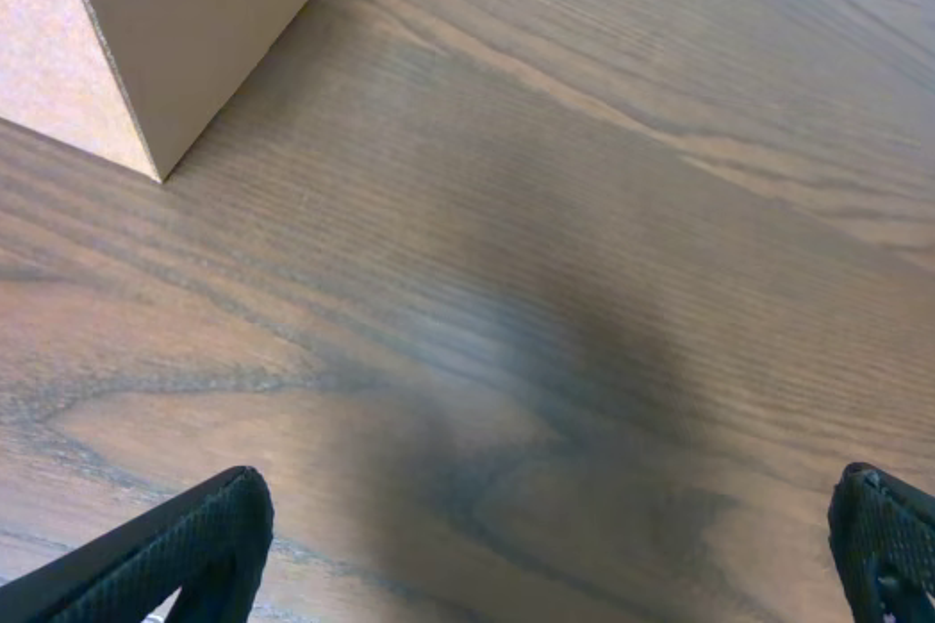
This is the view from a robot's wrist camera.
Query: how much left or right till im lined up with the tan box seen at 118,58
A: right by 13.4 cm
B: left by 13.4 cm
Result: B
Query: If I'm looking through this camera, how far away is the tan box seen at 118,58?
A: 9.6 cm
B: 17.9 cm
Result: B
Query: To aim straight at the tan box seen at 118,58, how far up or down in the tool frame should the gripper travel?
A: down by 6.5 cm
B: up by 6.5 cm
Result: B
